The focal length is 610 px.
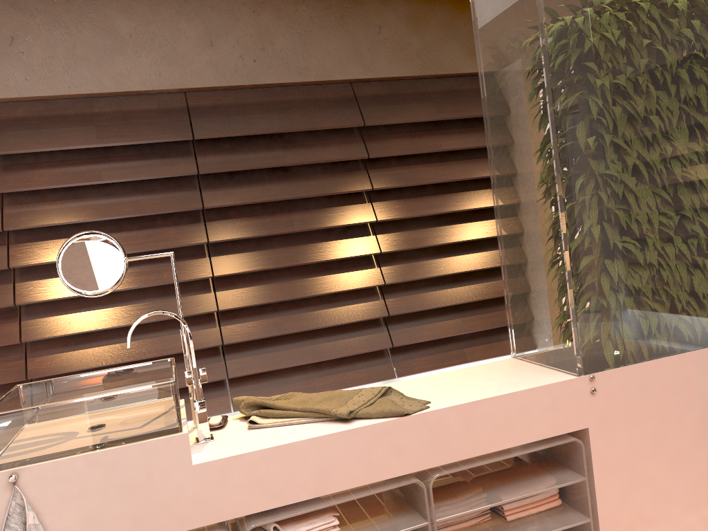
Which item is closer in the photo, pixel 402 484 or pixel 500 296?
pixel 402 484

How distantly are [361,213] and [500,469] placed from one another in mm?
2008

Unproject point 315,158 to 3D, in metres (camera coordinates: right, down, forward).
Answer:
(-0.22, -0.61, 3.52)

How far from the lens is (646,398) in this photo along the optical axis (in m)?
1.82

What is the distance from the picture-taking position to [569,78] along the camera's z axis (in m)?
1.72

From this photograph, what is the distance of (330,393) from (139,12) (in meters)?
2.56

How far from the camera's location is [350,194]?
3.68 meters

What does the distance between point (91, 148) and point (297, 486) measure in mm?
2454

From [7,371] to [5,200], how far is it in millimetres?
866

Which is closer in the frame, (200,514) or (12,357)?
(200,514)

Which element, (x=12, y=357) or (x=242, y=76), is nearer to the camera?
(x=12, y=357)

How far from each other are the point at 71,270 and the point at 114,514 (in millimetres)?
656

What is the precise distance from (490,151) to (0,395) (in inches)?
107

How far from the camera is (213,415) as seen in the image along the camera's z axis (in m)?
3.37

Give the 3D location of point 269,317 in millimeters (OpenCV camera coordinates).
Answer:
(-480, 294, 3504)

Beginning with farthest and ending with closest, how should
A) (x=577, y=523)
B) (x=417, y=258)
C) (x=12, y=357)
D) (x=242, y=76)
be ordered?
1. (x=417, y=258)
2. (x=242, y=76)
3. (x=12, y=357)
4. (x=577, y=523)

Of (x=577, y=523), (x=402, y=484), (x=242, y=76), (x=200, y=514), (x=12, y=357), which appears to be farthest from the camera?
(x=242, y=76)

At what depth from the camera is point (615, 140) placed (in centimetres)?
177

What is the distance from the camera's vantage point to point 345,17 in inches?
143

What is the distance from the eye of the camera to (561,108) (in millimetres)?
1712

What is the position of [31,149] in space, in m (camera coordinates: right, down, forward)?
(-1.62, -0.58, 3.08)

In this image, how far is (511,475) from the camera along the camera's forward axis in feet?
6.04

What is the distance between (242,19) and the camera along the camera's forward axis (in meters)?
3.45
